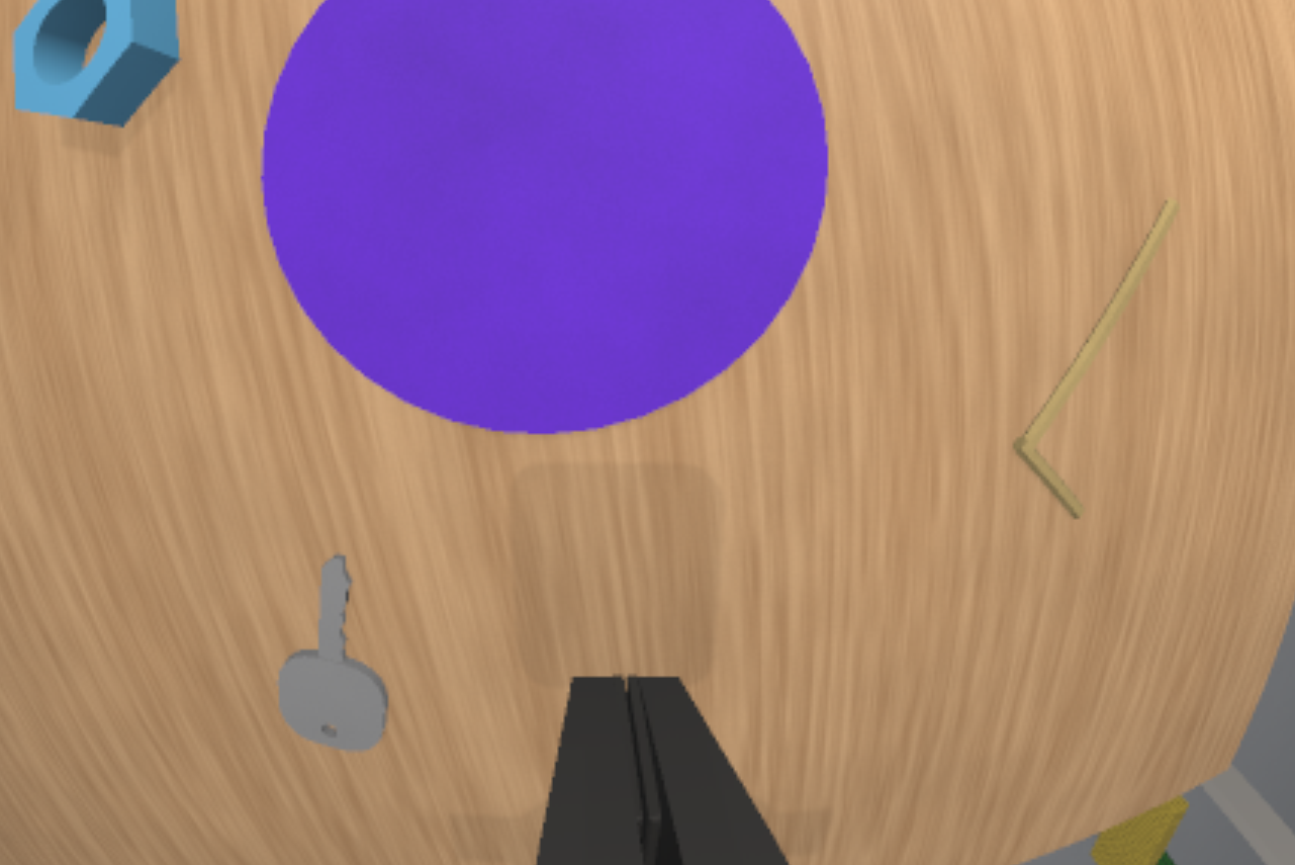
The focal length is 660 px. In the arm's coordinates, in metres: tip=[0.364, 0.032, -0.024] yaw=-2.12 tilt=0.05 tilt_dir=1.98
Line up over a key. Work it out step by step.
Key: pixel (332, 678)
Going straight down, the gripper lands at: (616, 626)
Gap right in the image ≈ -0.063 m
Gap up in the image ≈ -0.016 m
Image right, in the arm's axes = (cos(yaw), sin(yaw)) = (cos(-2.12), sin(-2.12)) = (-0.522, -0.853)
Image up, in the arm's axes = (-sin(yaw), cos(yaw)) = (0.853, -0.522)
Move = gap right × image right + gap up × image up = -0.063 × (-0.522, -0.853) + (-0.016) × (0.853, -0.522) = (0.019, 0.062) m
New position = tip + move = (0.364, 0.032) + (0.019, 0.062) = (0.383, 0.094) m
Distance to move = √(0.019² + 0.062²) = 0.065 m
Lined up before the move (within 0.02 m)? 0.065 ≥ 0.02, so no
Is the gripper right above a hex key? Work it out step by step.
Hex key: pixel (1087, 359)
Going straight down, the gripper lands at: (616, 626)
Gap right in the image ≈ 0.099 m
Gap up in the image ≈ 0.065 m
Image right, in the arm's axes = (cos(yaw), sin(yaw)) = (cos(-2.12), sin(-2.12)) = (-0.522, -0.853)
Image up, in the arm's axes = (-sin(yaw), cos(yaw)) = (0.853, -0.522)
Move = gap right × image right + gap up × image up = 0.099 × (-0.522, -0.853) + 0.065 × (0.853, -0.522) = (0.004, -0.118) m
New position = tip + move = (0.364, 0.032) + (0.004, -0.118) = (0.368, -0.086) m
Distance to move = √(0.004² + (-0.118)²) = 0.118 m
Lined up (within 0.02 m)? 0.118 ≥ 0.02, so no
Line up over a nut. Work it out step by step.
Nut: pixel (71, 31)
Going straight down, the gripper lands at: (616, 626)
Gap right in the image ≈ -0.116 m
Gap up in the image ≈ 0.131 m
Image right, in the arm's axes = (cos(yaw), sin(yaw)) = (cos(-2.12), sin(-2.12)) = (-0.522, -0.853)
Image up, in the arm's axes = (-sin(yaw), cos(yaw)) = (0.853, -0.522)
Move = gap right × image right + gap up × image up = -0.116 × (-0.522, -0.853) + 0.131 × (0.853, -0.522) = (0.172, 0.031) m
New position = tip + move = (0.364, 0.032) + (0.172, 0.031) = (0.536, 0.063) m
Distance to move = √(0.172² + 0.031²) = 0.175 m
Lined up before the move (within 0.02 m)? 0.175 ≥ 0.02, so no
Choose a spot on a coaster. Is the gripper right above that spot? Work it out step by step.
Coaster: pixel (544, 171)
Going straight down, the gripper lands at: (616, 626)
Gap right in the image ≈ -0.016 m
Gap up in the image ≈ 0.087 m
Image right, in the arm's axes = (cos(yaw), sin(yaw)) = (cos(-2.12), sin(-2.12)) = (-0.522, -0.853)
Image up, in the arm's axes = (-sin(yaw), cos(yaw)) = (0.853, -0.522)
Move = gap right × image right + gap up × image up = -0.016 × (-0.522, -0.853) + 0.087 × (0.853, -0.522) = (0.083, -0.032) m
New position = tip + move = (0.364, 0.032) + (0.083, -0.032) = (0.447, 0.000) m
Distance to move = √(0.083² + (-0.032)²) = 0.089 m
Lined up (within 0.02 m)? 0.089 ≥ 0.02, so no
